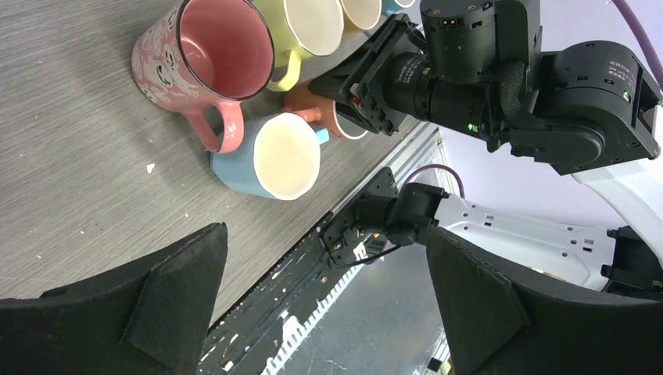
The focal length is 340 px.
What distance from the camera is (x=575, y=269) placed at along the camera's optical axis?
1.202 feet

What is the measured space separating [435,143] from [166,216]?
586 millimetres

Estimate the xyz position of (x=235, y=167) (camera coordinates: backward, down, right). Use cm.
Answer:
(-32.1, -2.1, -9.1)

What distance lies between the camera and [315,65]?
490 millimetres

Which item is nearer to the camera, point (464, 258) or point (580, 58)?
point (464, 258)

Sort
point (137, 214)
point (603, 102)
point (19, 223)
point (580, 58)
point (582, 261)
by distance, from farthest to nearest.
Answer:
point (582, 261) → point (137, 214) → point (19, 223) → point (580, 58) → point (603, 102)

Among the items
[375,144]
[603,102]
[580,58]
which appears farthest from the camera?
[375,144]

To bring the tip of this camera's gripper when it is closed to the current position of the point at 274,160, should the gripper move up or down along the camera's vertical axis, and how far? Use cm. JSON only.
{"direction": "up", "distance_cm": 4.6}

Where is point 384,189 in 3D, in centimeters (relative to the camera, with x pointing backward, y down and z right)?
(-61.4, 0.0, 9.6)

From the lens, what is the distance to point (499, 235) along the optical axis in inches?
16.24

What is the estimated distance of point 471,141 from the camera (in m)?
0.727

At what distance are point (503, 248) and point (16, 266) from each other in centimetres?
48.7

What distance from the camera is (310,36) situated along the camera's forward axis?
33.7 cm

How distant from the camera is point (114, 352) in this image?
0.072m

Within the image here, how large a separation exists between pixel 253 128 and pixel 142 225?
0.507ft

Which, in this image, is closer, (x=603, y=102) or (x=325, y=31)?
(x=603, y=102)

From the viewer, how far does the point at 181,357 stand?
104 mm

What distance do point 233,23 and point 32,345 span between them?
0.297 meters

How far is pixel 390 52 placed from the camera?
310 mm

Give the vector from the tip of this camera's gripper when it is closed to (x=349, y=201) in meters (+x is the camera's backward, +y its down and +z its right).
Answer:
(-0.411, 0.001, 0.032)

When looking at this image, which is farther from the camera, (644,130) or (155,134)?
(155,134)

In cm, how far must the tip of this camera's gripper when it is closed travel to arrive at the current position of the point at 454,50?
16.0

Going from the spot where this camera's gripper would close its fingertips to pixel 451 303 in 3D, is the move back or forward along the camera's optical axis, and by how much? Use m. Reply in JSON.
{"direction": "back", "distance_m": 0.031}

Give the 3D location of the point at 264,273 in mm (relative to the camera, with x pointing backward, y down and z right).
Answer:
(-449, 111, -89)

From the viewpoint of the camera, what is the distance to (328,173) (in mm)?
523

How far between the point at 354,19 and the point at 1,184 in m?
0.377

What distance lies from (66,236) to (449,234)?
1.070 feet
